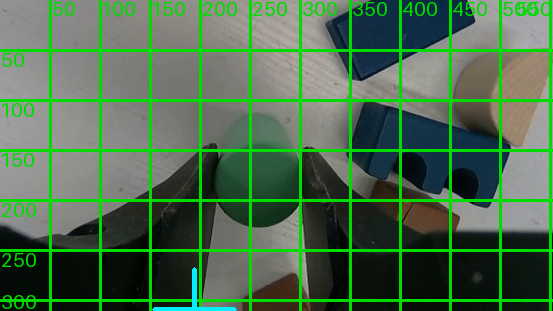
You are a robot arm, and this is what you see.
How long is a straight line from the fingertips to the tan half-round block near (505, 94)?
4.2 in.
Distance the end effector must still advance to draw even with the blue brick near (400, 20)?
2.4 in.
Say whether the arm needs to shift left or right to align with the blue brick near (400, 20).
Right.
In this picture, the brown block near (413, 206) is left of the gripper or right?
Right.
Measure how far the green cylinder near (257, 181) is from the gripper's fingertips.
0.8 in.
